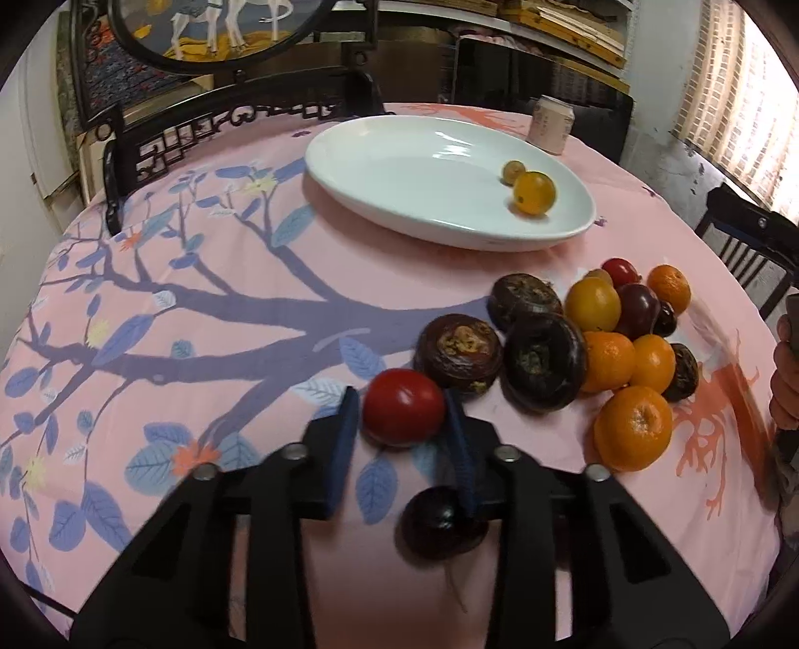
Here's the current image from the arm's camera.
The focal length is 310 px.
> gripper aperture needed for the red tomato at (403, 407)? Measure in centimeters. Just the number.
3.1
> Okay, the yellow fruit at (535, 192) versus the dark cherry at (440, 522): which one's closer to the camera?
dark cherry
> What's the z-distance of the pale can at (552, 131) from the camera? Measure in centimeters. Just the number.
36.2
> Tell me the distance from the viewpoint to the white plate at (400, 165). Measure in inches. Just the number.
10.6
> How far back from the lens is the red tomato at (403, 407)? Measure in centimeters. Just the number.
10.3
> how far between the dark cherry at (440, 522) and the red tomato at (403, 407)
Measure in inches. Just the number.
1.7
